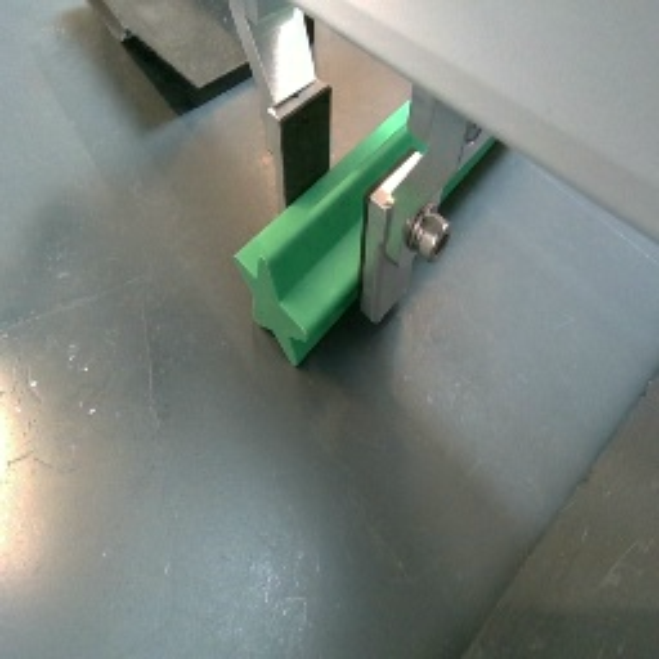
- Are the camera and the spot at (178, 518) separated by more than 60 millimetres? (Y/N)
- Y
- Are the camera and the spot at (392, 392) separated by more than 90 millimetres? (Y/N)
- Y
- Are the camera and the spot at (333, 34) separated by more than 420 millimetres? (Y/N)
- N
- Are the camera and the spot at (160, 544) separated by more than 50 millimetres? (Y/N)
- Y
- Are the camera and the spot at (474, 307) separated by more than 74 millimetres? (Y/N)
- Y
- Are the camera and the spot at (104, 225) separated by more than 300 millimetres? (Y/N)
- N
